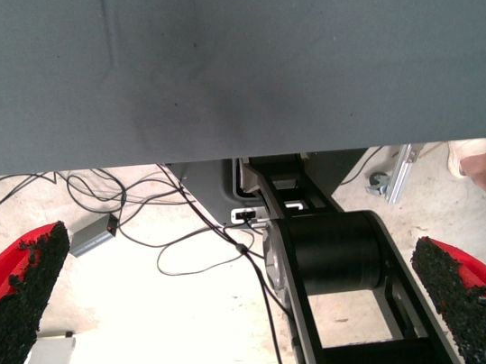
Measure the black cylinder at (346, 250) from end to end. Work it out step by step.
True span: about 11.9 cm
Edge pixels: (296, 257), (378, 247)
Apparent span = sqrt((378 - 296)^2 + (257 - 247)^2) = 83 px
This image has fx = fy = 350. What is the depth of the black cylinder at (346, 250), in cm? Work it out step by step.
Depth = focal length * true span / apparent span = 350 * 11.9 / 83 = 50.2 cm
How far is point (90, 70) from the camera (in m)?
0.195
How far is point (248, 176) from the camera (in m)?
0.842
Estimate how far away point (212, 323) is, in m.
1.843
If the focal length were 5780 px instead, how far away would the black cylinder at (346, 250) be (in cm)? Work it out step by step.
Depth = focal length * true span / apparent span = 5780 * 11.9 / 83 = 828.7 cm
